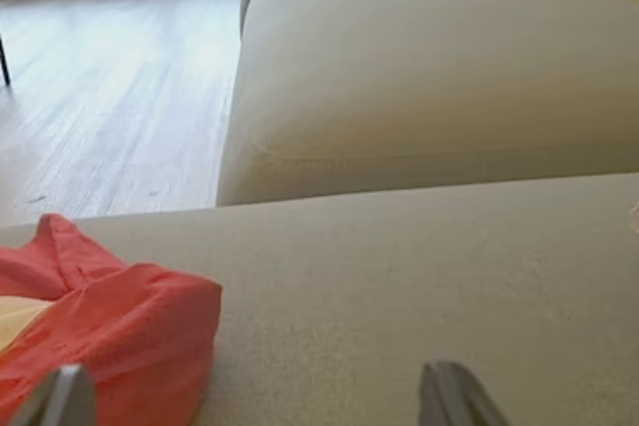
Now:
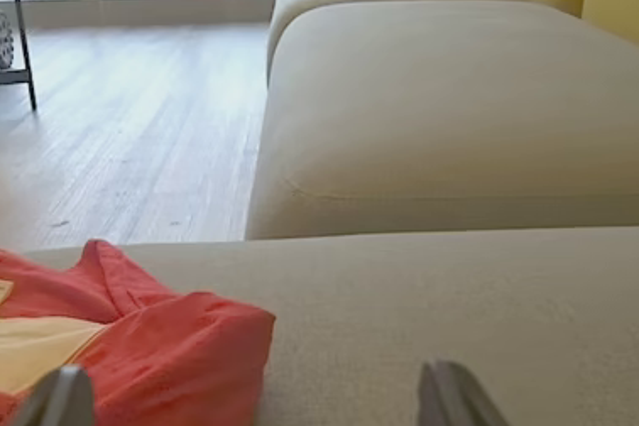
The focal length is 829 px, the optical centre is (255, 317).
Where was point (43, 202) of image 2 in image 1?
[19, 178]
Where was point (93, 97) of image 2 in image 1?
[68, 68]
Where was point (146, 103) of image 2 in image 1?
[121, 72]
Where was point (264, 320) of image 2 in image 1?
[209, 290]
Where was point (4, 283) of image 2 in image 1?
out of view
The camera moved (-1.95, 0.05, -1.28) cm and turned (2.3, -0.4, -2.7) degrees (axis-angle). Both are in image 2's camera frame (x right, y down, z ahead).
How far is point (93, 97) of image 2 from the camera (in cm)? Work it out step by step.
Match in image 1: (68, 68)
Lens distortion: small
Without the rotation = (68, 68) rotated by (-2.3, 0.4, 2.7) degrees = (87, 96)
Parallax in x = 87 − 93 = -6 px, too small to triangulate
Depth ≈ 261.3 cm
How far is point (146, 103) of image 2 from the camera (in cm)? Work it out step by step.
Match in image 1: (121, 72)
Lens distortion: small
Without the rotation = (121, 72) rotated by (-2.3, 0.4, 2.7) degrees = (139, 102)
Parallax in x = 139 − 146 = -7 px, too small to triangulate
Depth ≈ 251.8 cm
